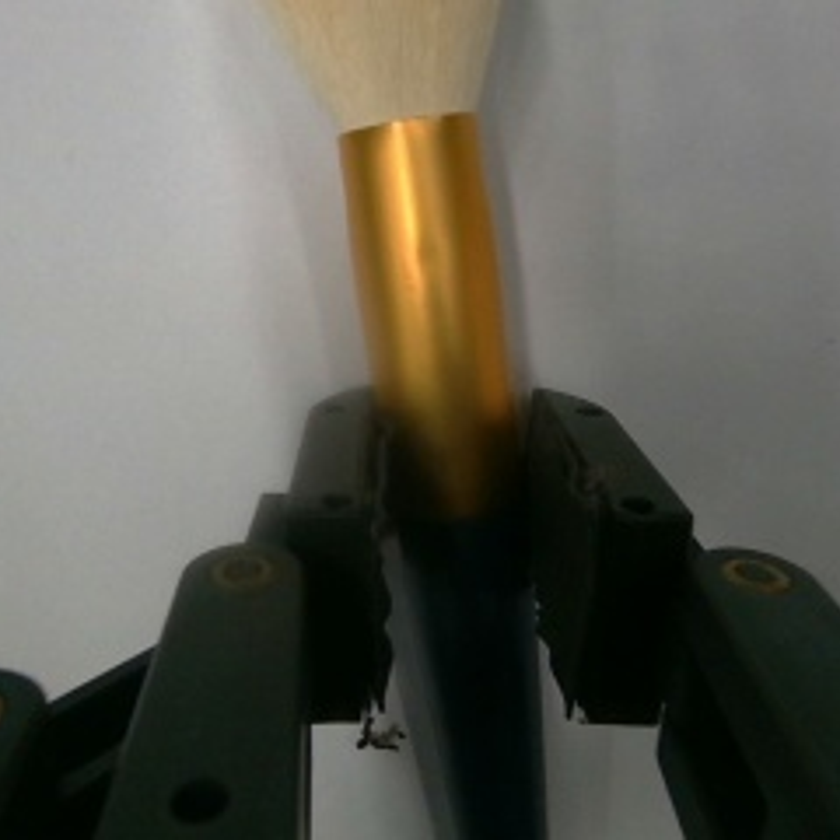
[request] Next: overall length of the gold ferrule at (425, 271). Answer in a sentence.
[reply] Judging from the image, the gold ferrule at (425, 271) is about 4cm long.
